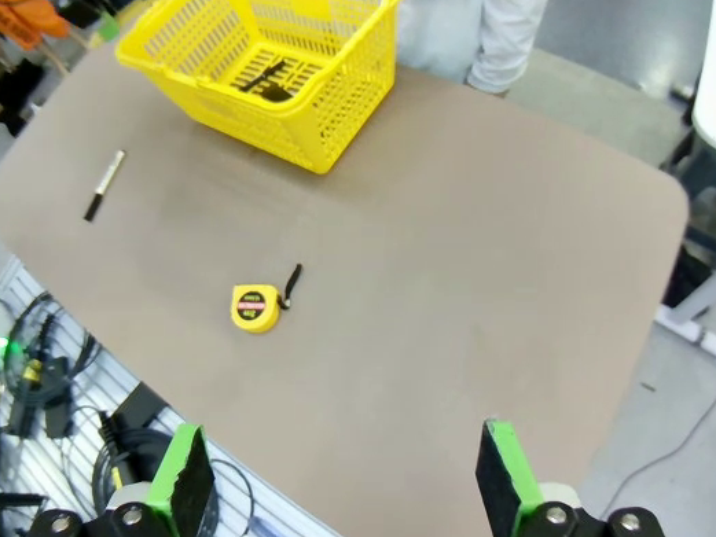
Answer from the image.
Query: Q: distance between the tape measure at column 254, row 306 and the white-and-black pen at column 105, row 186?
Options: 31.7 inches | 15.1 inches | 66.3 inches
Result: 15.1 inches
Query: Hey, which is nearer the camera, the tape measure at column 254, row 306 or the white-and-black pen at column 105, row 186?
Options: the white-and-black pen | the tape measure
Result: the tape measure
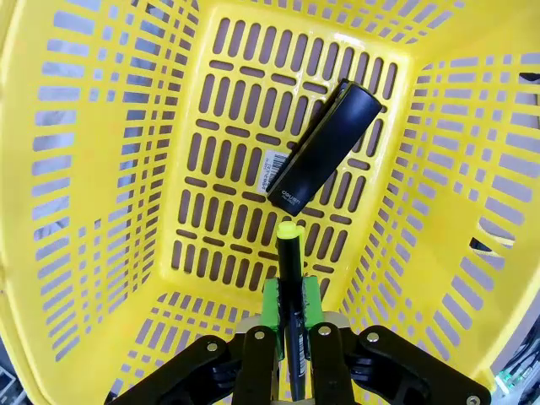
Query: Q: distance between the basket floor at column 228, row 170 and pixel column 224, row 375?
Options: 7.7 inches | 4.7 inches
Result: 7.7 inches
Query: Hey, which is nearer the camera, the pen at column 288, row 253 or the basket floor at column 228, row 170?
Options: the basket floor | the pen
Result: the pen
